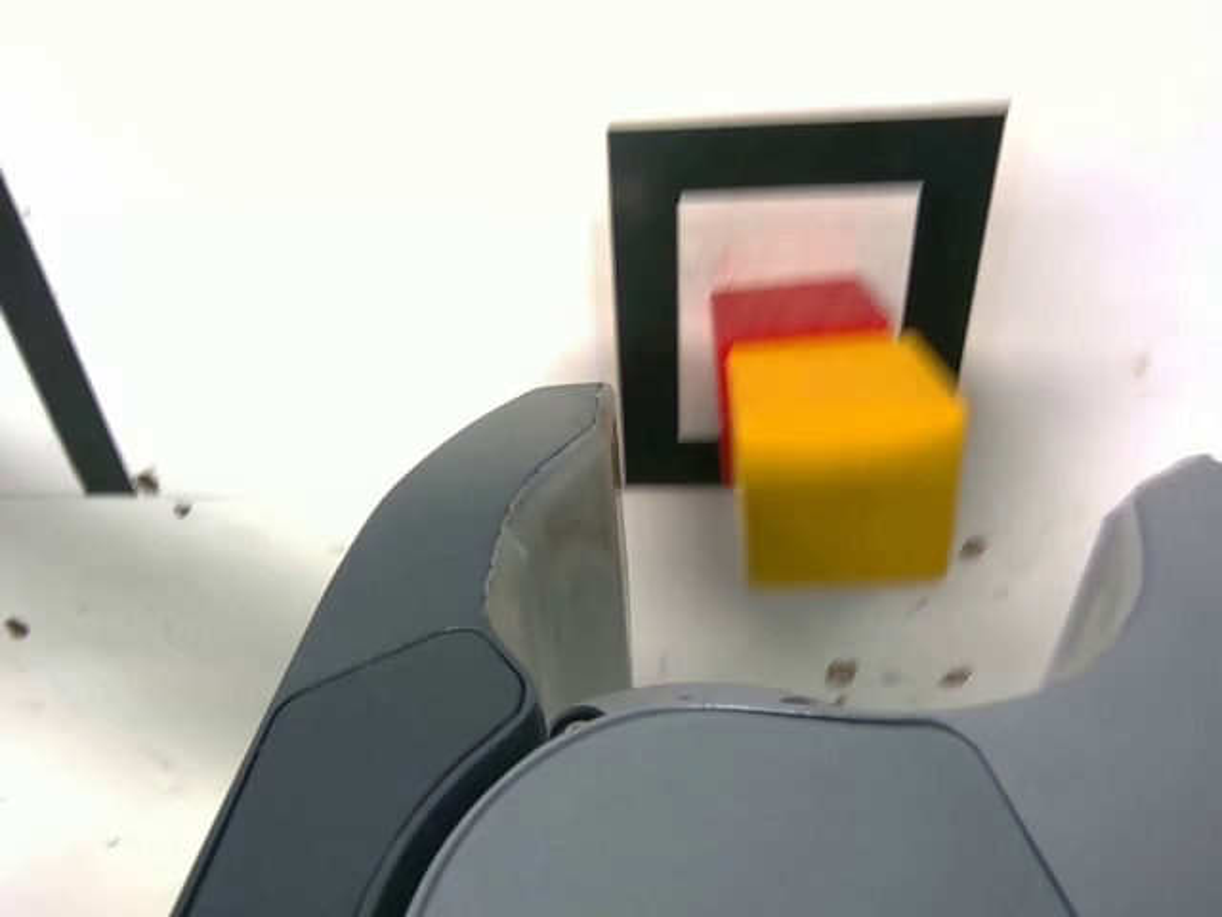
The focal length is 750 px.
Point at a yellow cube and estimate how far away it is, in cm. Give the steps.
Pixel: (846, 459)
Edges: (731, 465), (963, 453)
Size in the image = sqrt((963 - 731)^2 + (465 - 453)^2) = 232 px
True size ≈ 4.1 cm
Distance = focal length * true size / size in the image = 750 * 4.1 / 232 = 13.3 cm
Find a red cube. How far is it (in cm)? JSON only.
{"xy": [793, 318], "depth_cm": 17.7}
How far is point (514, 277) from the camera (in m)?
0.209
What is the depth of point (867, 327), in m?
0.168
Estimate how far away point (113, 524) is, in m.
0.264
